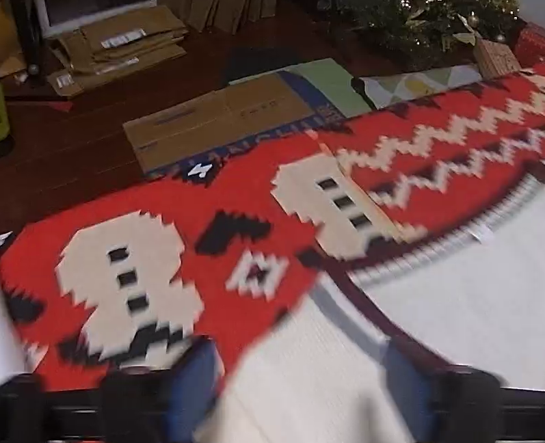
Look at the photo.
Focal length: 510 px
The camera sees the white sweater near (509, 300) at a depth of 239 mm.
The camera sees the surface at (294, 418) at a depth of 196 mm.
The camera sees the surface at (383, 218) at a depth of 285 mm.
